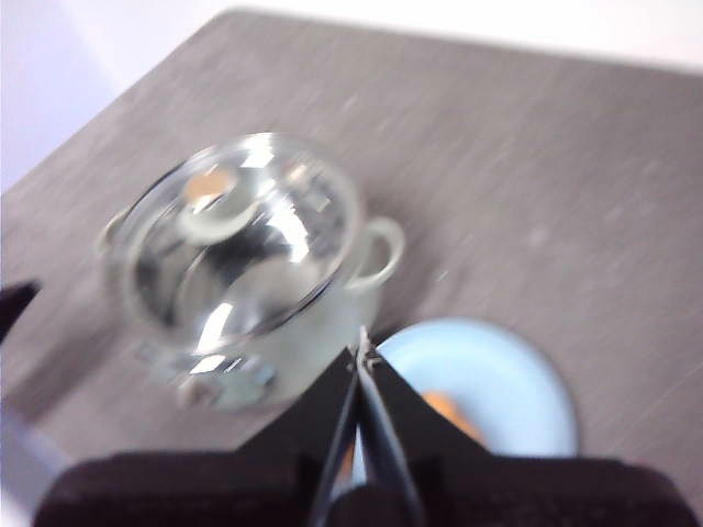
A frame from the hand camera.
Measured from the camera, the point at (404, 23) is 0.85 m away.
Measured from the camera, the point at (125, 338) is 0.57 m away.
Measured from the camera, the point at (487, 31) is 0.78 m away.
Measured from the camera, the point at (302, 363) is 0.44 m away.
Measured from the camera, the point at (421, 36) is 0.83 m away.
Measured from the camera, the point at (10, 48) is 1.27 m away.
